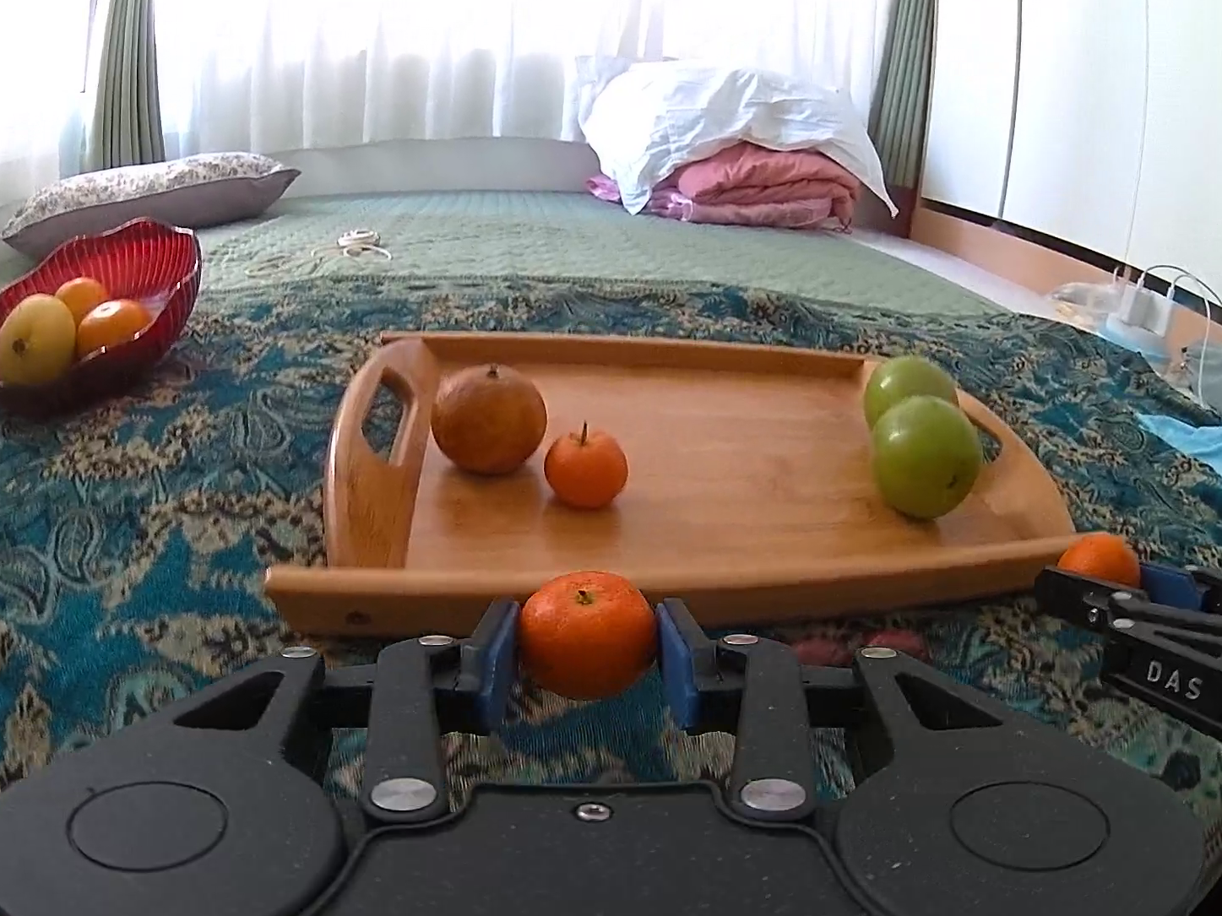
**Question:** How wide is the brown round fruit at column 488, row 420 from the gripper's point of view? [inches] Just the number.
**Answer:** 2.0

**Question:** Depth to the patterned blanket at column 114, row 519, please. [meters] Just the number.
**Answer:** 0.237

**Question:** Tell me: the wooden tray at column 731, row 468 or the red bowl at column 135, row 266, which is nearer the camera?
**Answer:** wooden tray

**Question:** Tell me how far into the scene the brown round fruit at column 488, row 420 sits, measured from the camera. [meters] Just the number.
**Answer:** 0.269

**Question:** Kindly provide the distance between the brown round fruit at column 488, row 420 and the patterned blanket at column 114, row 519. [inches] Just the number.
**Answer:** 7.6

